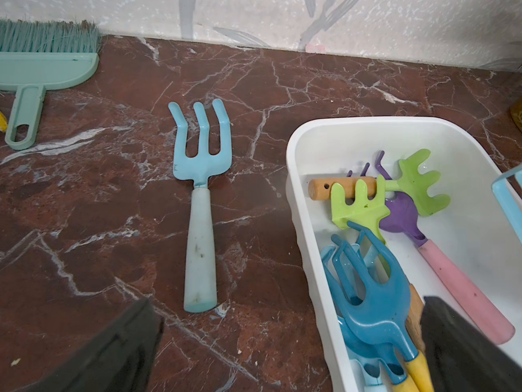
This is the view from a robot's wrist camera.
(1) Where is the wooden handle @ <319, 188> left-right relative to the gripper fingers, and how far? In metres, please.
Solution: 0.034 m to the right
(2) distance camera the wooden handle @ <319, 188>
In metres, please.
Solution: 0.283 m
